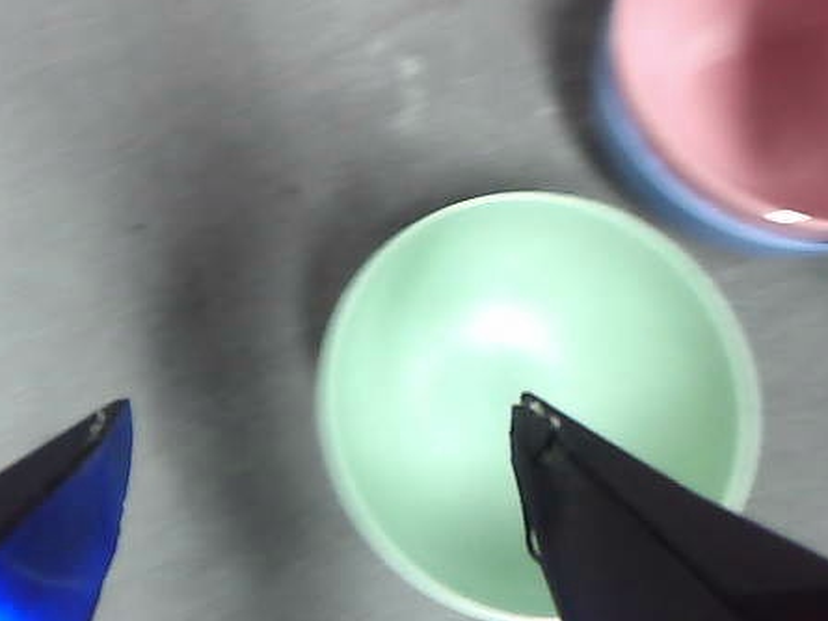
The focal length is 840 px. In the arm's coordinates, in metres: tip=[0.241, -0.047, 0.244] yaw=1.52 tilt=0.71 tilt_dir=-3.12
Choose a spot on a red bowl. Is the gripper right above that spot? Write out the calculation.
Red bowl: pixel (769, 49)
Going straight down, the gripper lands at: (354, 498)
Gap right in the image ≈ 0.193 m
Gap up in the image ≈ 0.202 m
Image right, in the arm's axes = (cos(yaw), sin(yaw)) = (cos(1.52), sin(1.52)) = (0.051, 0.999)
Image up, in the arm's axes = (-sin(yaw), cos(yaw)) = (-0.999, 0.051)
Move = gap right × image right + gap up × image up = 0.193 × (0.051, 0.999) + 0.202 × (-0.999, 0.051) = (-0.192, 0.203) m
Target = tip + move = (0.241, -0.047) + (-0.192, 0.203) = (0.049, 0.156) m
Length of the move = √((-0.192)² + 0.203²) = 0.279 m
Lined up (within 0.02 m)? 0.279 ≥ 0.02, so no
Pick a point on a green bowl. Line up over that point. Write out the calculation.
Green bowl: pixel (497, 330)
Going straight down, the gripper lands at: (354, 498)
Gap right in the image ≈ 0.062 m
Gap up in the image ≈ 0.074 m
Image right, in the arm's axes = (cos(yaw), sin(yaw)) = (cos(1.52), sin(1.52)) = (0.051, 0.999)
Image up, in the arm's axes = (-sin(yaw), cos(yaw)) = (-0.999, 0.051)
Move = gap right × image right + gap up × image up = 0.062 × (0.051, 0.999) + 0.074 × (-0.999, 0.051) = (-0.071, 0.066) m
Target = tip + move = (0.241, -0.047) + (-0.071, 0.066) = (0.170, 0.019) m
Length of the move = √((-0.071)² + 0.066²) = 0.097 m
Lined up before the move (within 0.02 m)? 0.097 ≥ 0.02, so no
